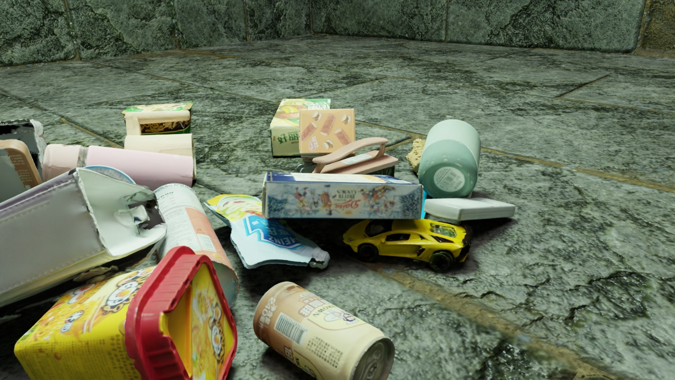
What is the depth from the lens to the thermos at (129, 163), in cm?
72.4
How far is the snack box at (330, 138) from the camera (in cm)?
84.8
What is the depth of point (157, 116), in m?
0.841
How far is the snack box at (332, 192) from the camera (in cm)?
62.5
